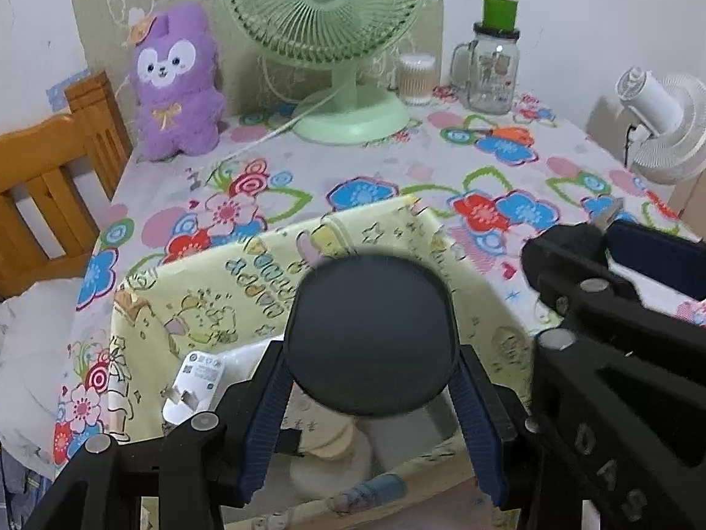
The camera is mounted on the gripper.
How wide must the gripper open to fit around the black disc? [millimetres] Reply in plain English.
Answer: The real-world width of the black disc is close to 55 mm.
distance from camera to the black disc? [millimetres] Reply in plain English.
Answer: The depth at the black disc is 116 mm.
